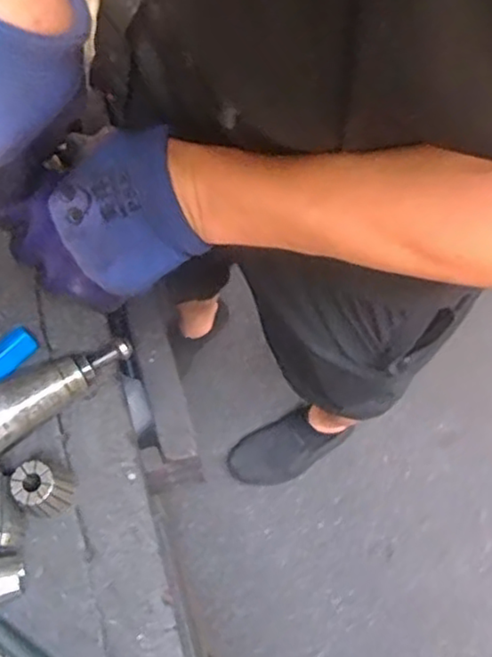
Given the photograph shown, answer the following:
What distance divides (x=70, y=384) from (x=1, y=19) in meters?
0.196

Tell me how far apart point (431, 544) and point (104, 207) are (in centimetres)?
97.8

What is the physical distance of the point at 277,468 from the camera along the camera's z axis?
1.172 meters

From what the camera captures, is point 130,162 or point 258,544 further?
point 258,544

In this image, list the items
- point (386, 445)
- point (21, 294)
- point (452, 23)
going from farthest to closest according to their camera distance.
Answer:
point (386, 445), point (21, 294), point (452, 23)

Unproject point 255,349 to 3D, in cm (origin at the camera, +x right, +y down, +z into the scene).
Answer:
(1.8, 4.1, 130.5)

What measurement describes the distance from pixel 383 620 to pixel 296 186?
3.161 feet

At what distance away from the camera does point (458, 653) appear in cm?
109.8

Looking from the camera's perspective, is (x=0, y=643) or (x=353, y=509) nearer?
(x=0, y=643)

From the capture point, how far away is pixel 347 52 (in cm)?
27.8

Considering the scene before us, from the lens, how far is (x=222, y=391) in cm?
127.5

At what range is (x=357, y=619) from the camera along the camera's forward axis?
112.2cm

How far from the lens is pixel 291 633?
1104mm

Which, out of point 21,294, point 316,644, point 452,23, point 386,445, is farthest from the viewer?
point 386,445

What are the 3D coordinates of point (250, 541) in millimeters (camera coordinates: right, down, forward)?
(7, 367, 1152)

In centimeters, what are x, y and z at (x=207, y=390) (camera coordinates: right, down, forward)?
(-7.4, 11.8, 128.3)

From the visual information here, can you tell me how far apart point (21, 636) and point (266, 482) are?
2.751 ft

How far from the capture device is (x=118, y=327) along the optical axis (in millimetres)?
486

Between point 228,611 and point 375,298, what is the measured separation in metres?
0.762

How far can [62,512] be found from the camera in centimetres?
38.6

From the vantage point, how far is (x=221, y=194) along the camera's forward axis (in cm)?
38.0

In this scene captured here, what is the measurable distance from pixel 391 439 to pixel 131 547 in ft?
2.951

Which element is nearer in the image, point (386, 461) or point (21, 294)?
point (21, 294)
